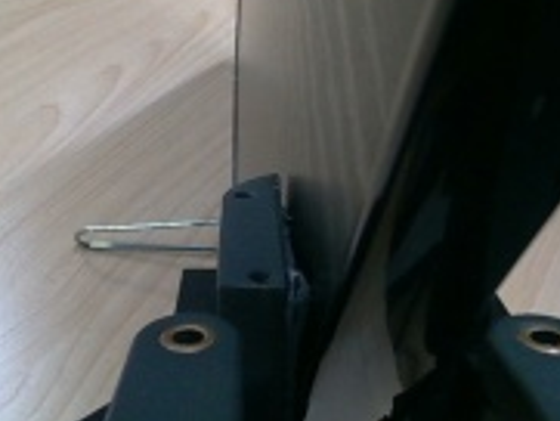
Q1. How far back from the lens is the board at (329, 88) in m? Number only.
A1. 0.087

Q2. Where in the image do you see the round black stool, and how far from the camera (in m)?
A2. No round black stool visible

